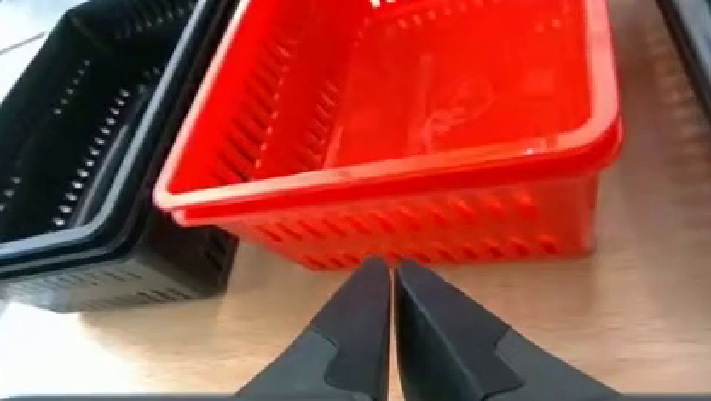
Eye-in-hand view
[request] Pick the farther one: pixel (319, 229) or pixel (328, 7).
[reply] pixel (328, 7)
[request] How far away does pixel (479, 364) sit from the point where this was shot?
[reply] 0.066 m
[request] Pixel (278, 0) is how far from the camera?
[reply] 0.203 m
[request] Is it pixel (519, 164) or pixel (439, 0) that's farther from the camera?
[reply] pixel (439, 0)
